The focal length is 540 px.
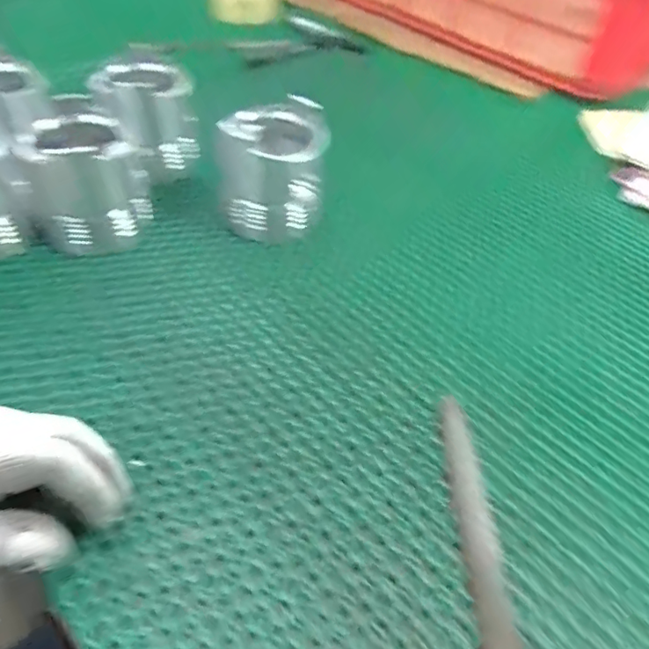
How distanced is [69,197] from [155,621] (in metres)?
0.319

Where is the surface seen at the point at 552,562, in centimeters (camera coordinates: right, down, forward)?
(13.1, 13.6, 30.7)

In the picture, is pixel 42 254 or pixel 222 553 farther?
pixel 42 254

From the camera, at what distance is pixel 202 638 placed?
269 mm

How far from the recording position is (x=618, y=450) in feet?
1.195

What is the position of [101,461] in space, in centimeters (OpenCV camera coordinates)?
(-11.3, 7.0, 27.3)

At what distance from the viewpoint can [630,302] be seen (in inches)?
18.30

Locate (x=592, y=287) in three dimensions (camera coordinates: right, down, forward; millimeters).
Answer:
(237, -33, 476)

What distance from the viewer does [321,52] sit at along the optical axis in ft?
2.549

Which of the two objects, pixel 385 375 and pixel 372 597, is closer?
pixel 372 597

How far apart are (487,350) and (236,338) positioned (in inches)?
7.56

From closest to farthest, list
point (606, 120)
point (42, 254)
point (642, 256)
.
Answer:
1. point (42, 254)
2. point (642, 256)
3. point (606, 120)

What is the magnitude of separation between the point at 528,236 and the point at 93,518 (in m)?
0.441

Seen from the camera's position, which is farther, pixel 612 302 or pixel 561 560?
pixel 612 302

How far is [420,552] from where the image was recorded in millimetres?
305

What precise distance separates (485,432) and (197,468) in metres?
0.191

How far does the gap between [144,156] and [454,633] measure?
428 millimetres

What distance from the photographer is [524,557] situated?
0.306 metres

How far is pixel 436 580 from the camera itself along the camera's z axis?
0.296m

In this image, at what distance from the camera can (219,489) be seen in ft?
1.055

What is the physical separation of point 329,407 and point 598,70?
666 mm

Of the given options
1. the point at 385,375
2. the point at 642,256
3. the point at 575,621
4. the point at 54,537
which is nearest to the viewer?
the point at 54,537

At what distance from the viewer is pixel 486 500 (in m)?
0.326
